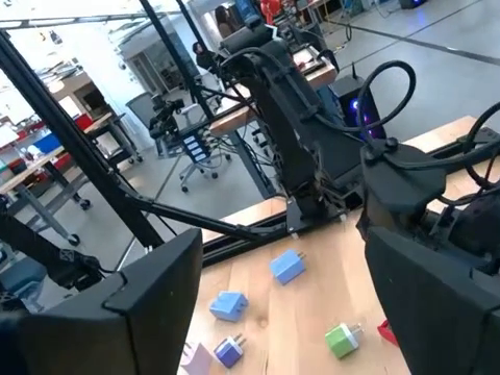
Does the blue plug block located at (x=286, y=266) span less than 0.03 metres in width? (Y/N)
N
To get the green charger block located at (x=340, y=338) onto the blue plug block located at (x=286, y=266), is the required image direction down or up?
up
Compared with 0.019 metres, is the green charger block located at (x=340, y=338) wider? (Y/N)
Y
